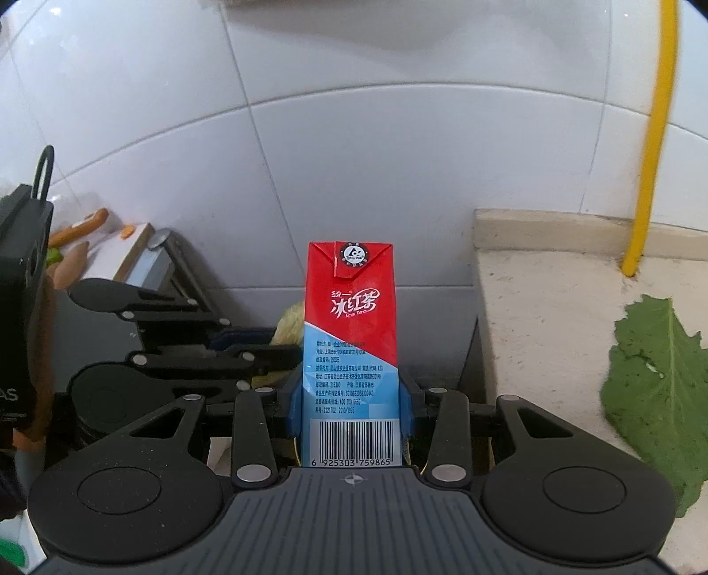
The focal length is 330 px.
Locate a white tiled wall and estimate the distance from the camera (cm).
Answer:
(354, 132), 26.6 cm

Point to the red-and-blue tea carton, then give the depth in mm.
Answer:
[350,336], 127 mm

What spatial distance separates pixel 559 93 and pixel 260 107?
263mm

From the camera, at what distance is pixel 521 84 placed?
204 mm

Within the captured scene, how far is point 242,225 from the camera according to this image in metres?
0.365

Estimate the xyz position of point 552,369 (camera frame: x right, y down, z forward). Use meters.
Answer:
(0.160, 0.056, 0.230)

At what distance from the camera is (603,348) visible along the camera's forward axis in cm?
23.0

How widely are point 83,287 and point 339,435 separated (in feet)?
0.541

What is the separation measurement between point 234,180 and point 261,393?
0.285 meters

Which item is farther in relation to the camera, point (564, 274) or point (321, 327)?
point (564, 274)

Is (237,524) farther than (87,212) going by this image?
No

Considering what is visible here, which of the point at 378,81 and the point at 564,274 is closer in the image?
the point at 378,81

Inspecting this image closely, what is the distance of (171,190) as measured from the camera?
33.1cm

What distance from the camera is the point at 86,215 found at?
36.8cm

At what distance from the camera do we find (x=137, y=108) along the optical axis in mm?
247

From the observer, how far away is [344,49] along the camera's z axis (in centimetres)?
20.7

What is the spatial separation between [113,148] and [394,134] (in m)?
0.323

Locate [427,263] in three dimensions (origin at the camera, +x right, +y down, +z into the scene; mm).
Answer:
(85, -42, 375)

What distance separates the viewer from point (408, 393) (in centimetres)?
10.9
